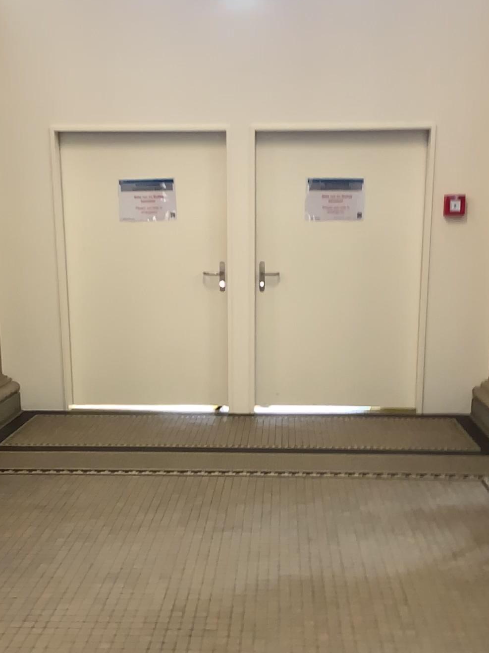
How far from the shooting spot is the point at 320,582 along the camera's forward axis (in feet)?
9.94

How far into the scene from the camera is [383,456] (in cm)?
463

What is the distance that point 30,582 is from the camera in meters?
3.04

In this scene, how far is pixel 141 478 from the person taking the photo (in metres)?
4.31

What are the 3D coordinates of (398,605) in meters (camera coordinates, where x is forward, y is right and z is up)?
(2.84, 0.57, -1.03)

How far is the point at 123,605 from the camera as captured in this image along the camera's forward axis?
113 inches

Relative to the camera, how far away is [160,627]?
106 inches

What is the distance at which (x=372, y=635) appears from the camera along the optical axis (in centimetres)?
264

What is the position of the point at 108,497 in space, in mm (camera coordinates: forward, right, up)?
(4018, -699, -879)

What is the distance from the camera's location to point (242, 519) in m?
3.71

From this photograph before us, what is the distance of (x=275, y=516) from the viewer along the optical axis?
3750 millimetres
